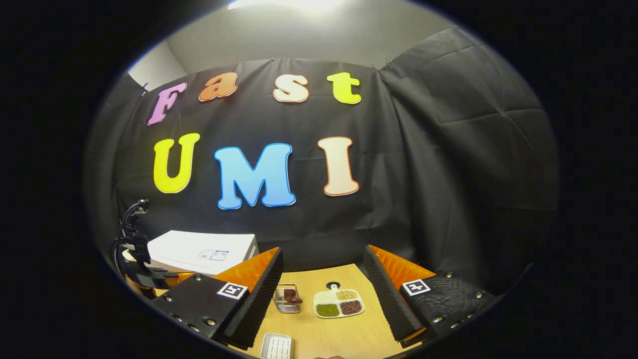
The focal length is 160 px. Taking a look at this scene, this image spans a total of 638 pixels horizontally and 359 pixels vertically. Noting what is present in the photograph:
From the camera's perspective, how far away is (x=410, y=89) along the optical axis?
63.2 centimetres

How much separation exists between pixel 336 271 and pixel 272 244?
30.6 cm

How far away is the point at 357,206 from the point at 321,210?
17.5 cm

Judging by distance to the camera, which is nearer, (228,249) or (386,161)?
(228,249)

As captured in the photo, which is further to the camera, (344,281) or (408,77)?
(408,77)

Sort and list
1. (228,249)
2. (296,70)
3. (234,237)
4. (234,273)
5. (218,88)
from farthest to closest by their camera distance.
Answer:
(296,70) > (218,88) > (234,237) > (228,249) > (234,273)

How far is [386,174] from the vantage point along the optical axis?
74.9 cm

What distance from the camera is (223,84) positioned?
566 mm

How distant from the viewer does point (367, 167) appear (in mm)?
755

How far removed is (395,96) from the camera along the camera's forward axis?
2.432 ft

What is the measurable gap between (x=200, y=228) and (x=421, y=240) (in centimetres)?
103.3

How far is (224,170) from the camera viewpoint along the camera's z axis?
601 mm

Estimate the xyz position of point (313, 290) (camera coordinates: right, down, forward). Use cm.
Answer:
(-2.3, 43.4, 44.7)

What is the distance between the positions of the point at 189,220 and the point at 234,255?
1.319ft

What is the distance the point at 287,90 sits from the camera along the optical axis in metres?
0.689

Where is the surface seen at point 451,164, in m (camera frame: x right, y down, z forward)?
(0.563, -0.088, 0.507)

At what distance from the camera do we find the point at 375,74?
818 mm
